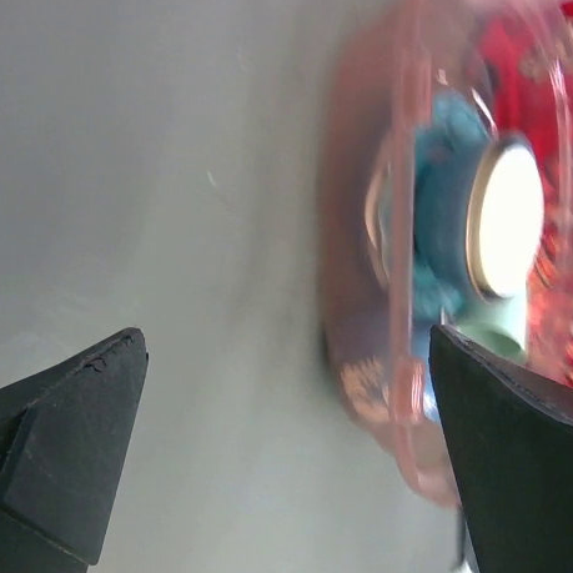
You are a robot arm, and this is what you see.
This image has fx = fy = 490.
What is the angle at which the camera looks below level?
44 degrees.
